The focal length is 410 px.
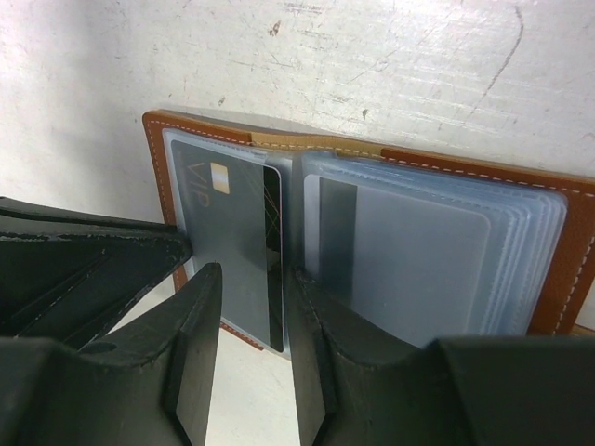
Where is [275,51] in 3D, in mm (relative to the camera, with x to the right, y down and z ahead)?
(-7, -54, 128)

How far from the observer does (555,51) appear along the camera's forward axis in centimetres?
9.5

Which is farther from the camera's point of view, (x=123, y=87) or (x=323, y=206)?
(x=123, y=87)

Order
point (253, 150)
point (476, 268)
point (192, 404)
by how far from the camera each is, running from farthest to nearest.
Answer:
point (253, 150)
point (476, 268)
point (192, 404)

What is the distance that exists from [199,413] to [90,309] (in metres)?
0.090

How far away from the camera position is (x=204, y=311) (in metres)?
0.097

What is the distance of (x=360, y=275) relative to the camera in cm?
13.3

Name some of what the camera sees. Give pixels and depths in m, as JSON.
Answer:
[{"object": "holder", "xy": [586, 250], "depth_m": 0.107}]

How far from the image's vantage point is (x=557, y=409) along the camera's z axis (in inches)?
1.26

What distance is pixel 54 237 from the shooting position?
0.453 ft

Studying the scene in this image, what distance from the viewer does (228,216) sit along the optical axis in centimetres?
15.7

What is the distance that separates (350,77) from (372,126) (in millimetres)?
16

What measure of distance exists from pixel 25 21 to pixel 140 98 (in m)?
0.083

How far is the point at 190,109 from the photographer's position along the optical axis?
0.155m

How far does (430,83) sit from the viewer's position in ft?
0.361

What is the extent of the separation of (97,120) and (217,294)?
12.0cm

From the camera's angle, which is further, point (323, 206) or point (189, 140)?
point (189, 140)

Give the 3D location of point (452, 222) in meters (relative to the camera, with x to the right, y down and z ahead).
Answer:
(0.040, 0.000, 0.108)
